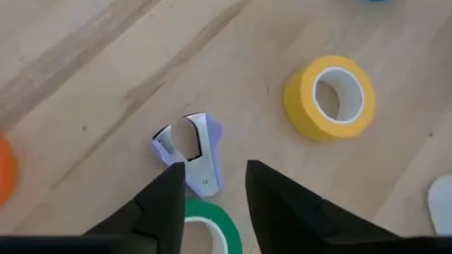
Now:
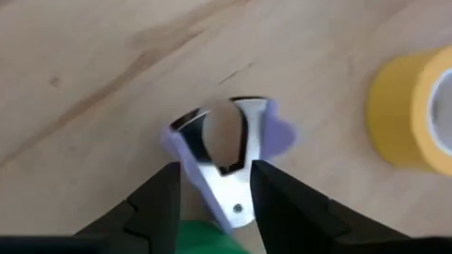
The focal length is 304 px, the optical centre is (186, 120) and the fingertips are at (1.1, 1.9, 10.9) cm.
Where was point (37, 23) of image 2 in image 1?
[71, 99]
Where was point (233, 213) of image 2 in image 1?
[202, 184]
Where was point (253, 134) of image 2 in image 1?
[202, 134]
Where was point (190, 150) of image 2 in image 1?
[165, 149]
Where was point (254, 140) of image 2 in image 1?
[203, 137]
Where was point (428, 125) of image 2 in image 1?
[316, 107]
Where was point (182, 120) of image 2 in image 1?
[157, 134]
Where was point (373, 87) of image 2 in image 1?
[284, 91]
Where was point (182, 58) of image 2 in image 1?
[155, 100]
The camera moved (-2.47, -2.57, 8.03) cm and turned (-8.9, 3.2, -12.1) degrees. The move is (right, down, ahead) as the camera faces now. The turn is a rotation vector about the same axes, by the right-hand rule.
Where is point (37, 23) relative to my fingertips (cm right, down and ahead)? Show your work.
Same point in image 1: (71, 99)
Lens distortion: small
With the camera's turn undone = (71, 99) rotated by (8.9, -3.2, 12.1) degrees = (60, 23)
Shift in x = 60 - 37 = 23 px
Pixels from centre = 60 - 186 = -126 px
Depth = (focal length · move right - pixels from centre · move ahead) / shift = (304 · (-2.47) - (-126) · 8.03) / 23 = (-750.88 - (-1011.78)) / 23 = 260.9 / 23 = 11.3 cm
Right of the camera = (x - centre x) · depth / focal length = (37 - 186) · 11.3 / 304 = -5.5 cm
Down from the camera = (y - centre y) · depth / focal length = (23 - 120) · 11.3 / 304 = -3.6 cm
Offset = (right, down, depth) - fingertips = (-5.5, -3.6, 11.3) - (1.1, 1.9, 10.9) = (-6.6, -5.5, 0.4) cm
Between the fingers? no
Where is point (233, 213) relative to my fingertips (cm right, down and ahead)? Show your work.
Same point in image 1: (202, 184)
Lens distortion: small
With the camera's turn undone = (202, 184) rotated by (8.9, -3.2, 12.1) degrees = (176, 136)
Shift in y = 136 - 213 = -77 px
Pixels from centre = 136 - 120 = 16 px
Depth = (focal length · move down - pixels from centre · move ahead) / shift = (304 · (-2.57) - 16 · 8.03) / (-77) = (-781.28 - 128.48) / (-77) = -909.76 / (-77) = 11.8 cm
Right of the camera = (x - centre x) · depth / focal length = (233 - 186) · 11.8 / 304 = 1.8 cm
Down from the camera = (y - centre y) · depth / focal length = (213 - 120) · 11.8 / 304 = 3.6 cm
Offset = (right, down, depth) - fingertips = (1.8, 3.6, 11.8) - (1.1, 1.9, 10.9) = (0.7, 1.7, 0.9) cm
Between the fingers? no
